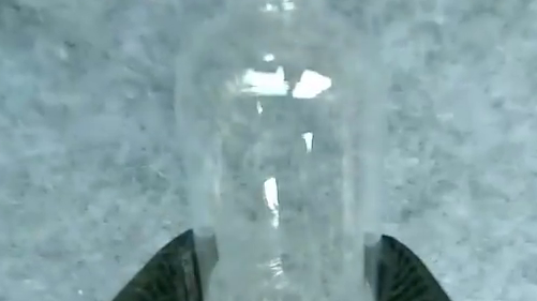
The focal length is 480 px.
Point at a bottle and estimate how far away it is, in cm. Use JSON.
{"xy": [279, 87], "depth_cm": 11.3}
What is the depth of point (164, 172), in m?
0.130
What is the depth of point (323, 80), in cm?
11.3
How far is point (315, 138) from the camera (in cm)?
11.8
